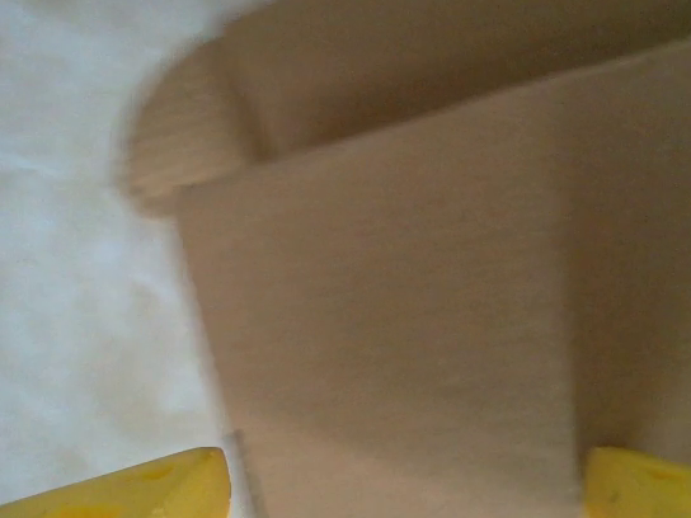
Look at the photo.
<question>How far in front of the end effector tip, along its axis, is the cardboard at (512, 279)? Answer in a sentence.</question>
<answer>In the pointing direction, the distance still to close between the jaws and the cardboard at (512, 279) is 11 mm.</answer>
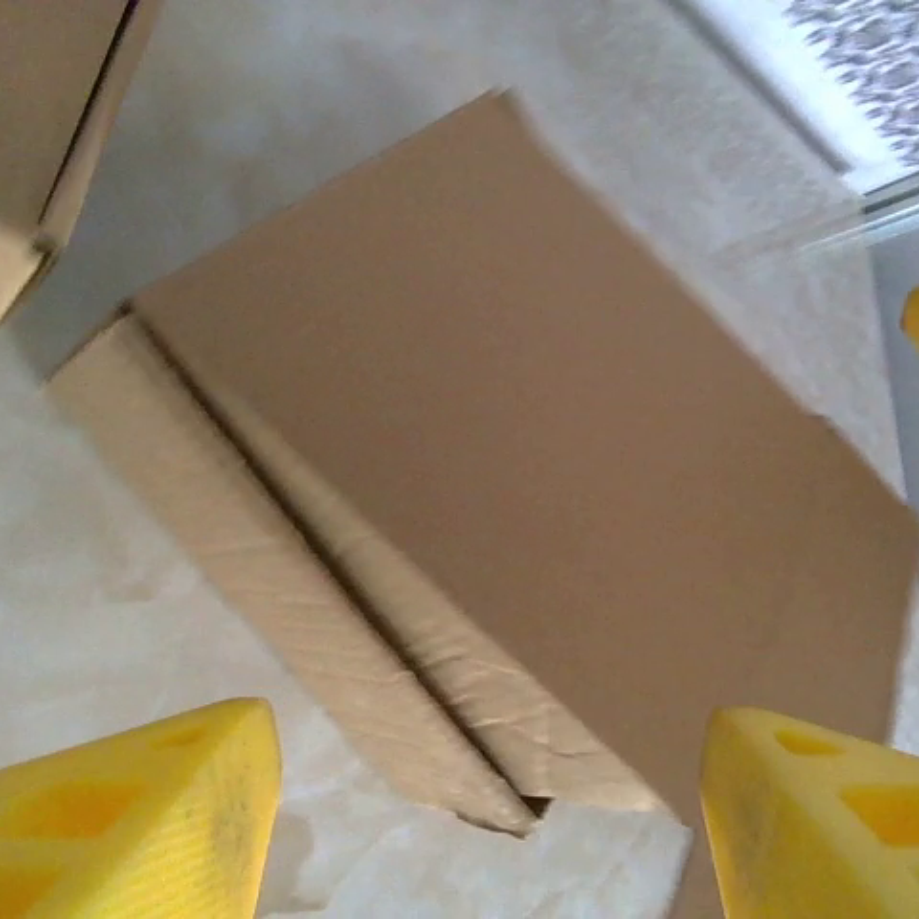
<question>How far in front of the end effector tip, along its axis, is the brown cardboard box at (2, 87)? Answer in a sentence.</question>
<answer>In the pointing direction, the distance still to close between the jaws and the brown cardboard box at (2, 87) is 72 mm.</answer>
